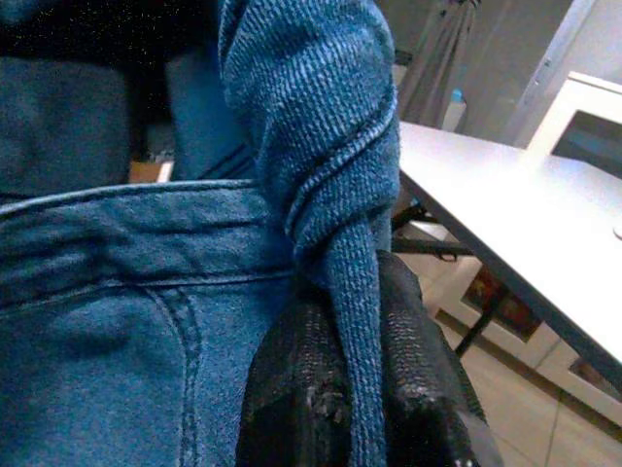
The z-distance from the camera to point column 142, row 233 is 10.5 centimeters.
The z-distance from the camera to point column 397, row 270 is 7.3 centimeters.
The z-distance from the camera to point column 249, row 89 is 7.4 centimeters.
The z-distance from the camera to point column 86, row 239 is 10.3 centimeters.
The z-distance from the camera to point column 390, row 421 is 5.6 centimeters.
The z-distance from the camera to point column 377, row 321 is 6.2 centimeters.
